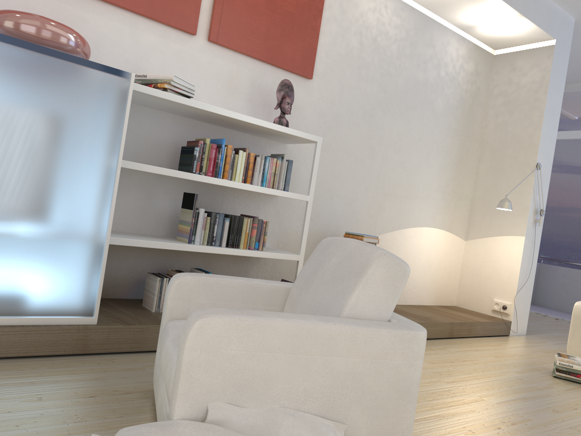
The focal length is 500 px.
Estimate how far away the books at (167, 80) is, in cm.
334.3
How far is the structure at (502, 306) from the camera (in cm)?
552.5
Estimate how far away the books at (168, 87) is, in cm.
334.3
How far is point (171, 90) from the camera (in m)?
3.32
